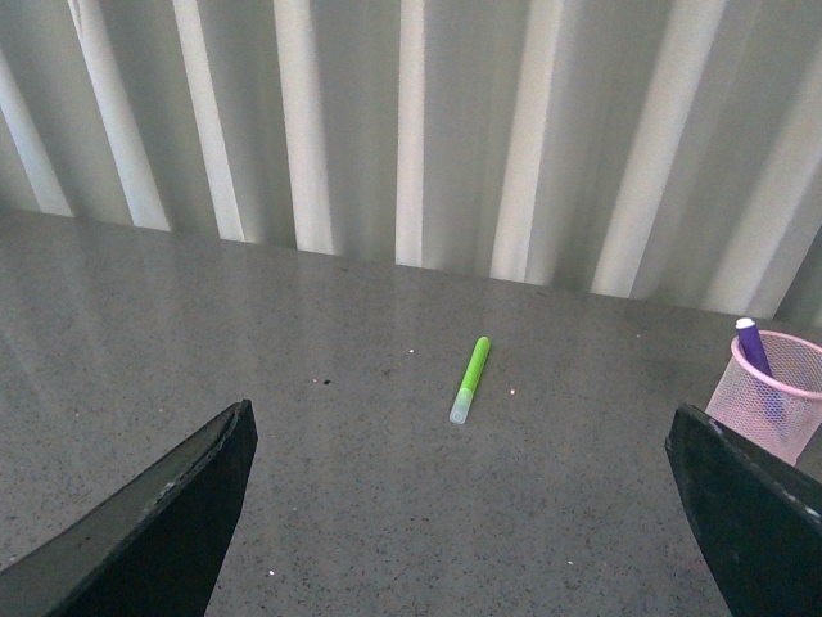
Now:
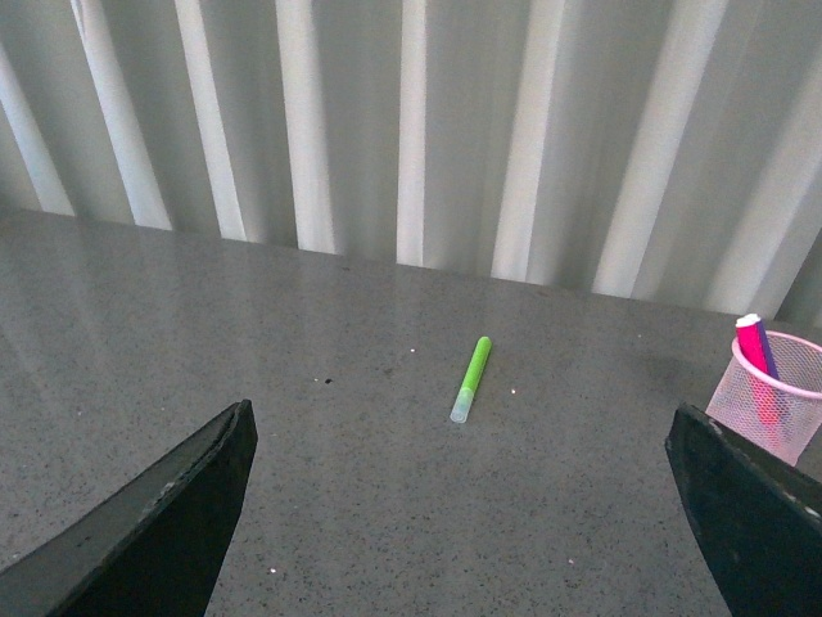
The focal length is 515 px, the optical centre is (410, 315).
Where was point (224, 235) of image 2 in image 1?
[222, 236]
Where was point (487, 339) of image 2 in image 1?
[486, 340]
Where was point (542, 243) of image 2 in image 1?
[541, 244]
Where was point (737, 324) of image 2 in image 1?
[737, 325]
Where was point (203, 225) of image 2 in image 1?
[202, 226]
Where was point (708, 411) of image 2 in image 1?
[707, 412]
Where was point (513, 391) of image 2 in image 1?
[512, 391]
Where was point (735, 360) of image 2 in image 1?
[734, 360]
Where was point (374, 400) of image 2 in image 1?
[373, 401]
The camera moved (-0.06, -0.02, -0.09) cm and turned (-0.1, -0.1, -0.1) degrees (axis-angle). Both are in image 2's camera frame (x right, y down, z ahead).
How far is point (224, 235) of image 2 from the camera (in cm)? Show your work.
Same point in image 1: (222, 236)
Lens distortion: small
Corrected for the turn = (222, 236) rotated by (0.1, 0.1, 0.1) degrees = (223, 235)
Shift in x = 223 - 224 = -1 px, too small to triangulate
Depth: about 81.2 cm
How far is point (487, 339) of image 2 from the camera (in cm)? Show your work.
Same point in image 1: (486, 340)
Lens distortion: small
Corrected for the turn = (486, 340) rotated by (0.1, 0.1, 0.1) degrees = (487, 339)
Shift in x = 487 - 487 = 0 px, too small to triangulate
Depth: about 57.9 cm
